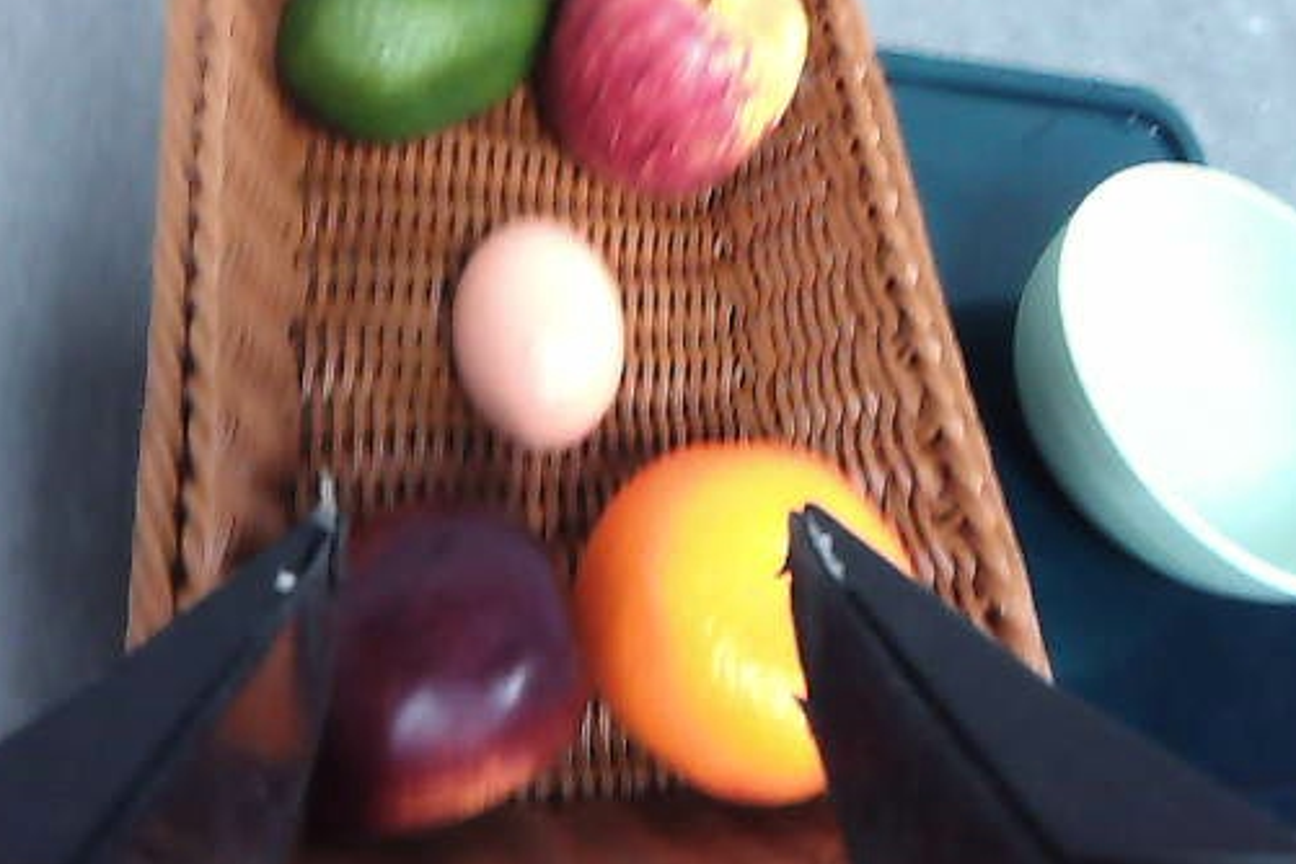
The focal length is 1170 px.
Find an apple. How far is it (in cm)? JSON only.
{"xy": [671, 50], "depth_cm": 30.7}
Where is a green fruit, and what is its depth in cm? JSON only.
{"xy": [415, 29], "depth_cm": 29.9}
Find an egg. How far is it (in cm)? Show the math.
Pixel: (539, 334)
Edge pixels: (539, 218), (539, 451)
Span in the image = 451 - 218 = 233 px
Physical span ≈ 6.1 cm
Distance from the camera = focal length × physical span / span in the image = 1170 × 6.1 / 233 = 30.6 cm
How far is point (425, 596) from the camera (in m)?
0.224
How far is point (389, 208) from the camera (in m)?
0.330
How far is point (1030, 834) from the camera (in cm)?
7.4
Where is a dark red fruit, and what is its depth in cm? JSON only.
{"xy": [456, 671], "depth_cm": 22.0}
